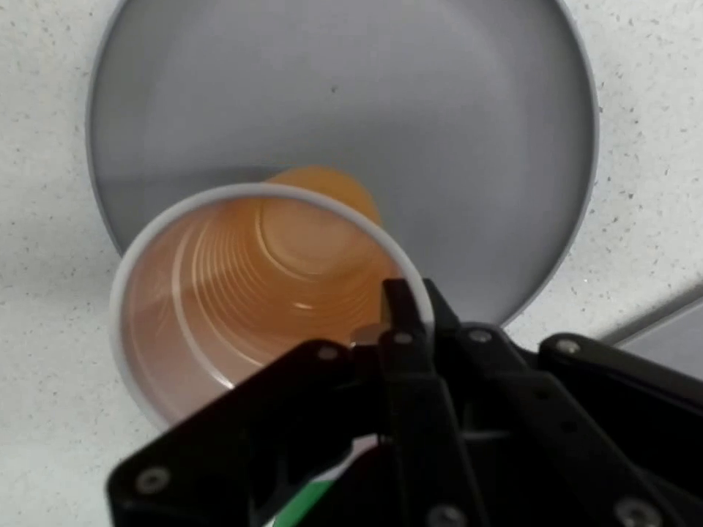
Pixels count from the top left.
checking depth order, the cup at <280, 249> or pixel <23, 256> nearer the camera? That would be the cup at <280, 249>.
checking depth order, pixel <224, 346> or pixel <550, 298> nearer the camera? That would be pixel <224, 346>.
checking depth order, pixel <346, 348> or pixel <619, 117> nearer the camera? That would be pixel <346, 348>.
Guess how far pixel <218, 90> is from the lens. About 28.2 cm.
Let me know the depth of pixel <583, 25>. 26.9 cm.
